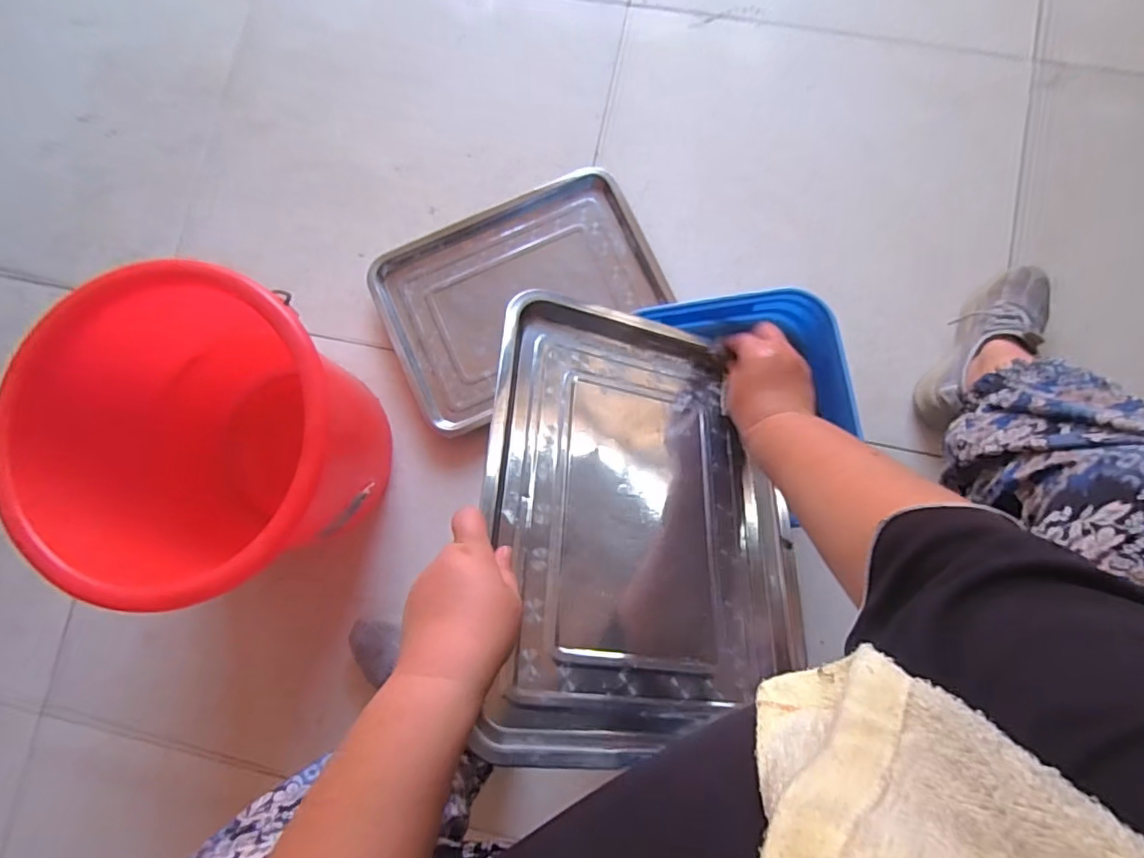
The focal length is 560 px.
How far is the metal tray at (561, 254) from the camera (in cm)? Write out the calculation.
Edges: (397, 358), (651, 248)
True span ≈ 39.8 cm
Span in pixels = √((651 − 397)² + (358 − 248)²) = 277 px
Distance = focal length × true span ÷ span in pixels = 560 × 39.8 ÷ 277 = 80.5 cm
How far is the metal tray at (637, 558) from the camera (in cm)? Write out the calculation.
Edges: (615, 310), (615, 769)
True span ≈ 40.5 cm
Span in pixels = 769 − 310 = 459 px
Distance = focal length × true span ÷ span in pixels = 560 × 40.5 ÷ 459 = 49.4 cm
